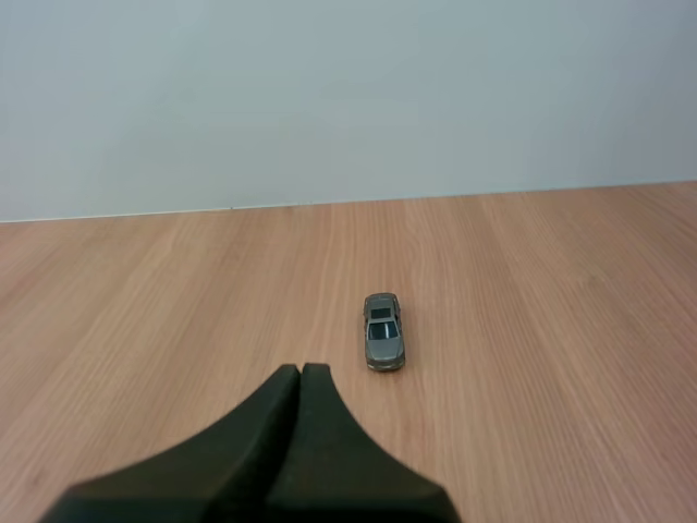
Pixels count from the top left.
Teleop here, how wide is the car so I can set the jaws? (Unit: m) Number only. 0.024
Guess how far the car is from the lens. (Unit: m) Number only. 0.297
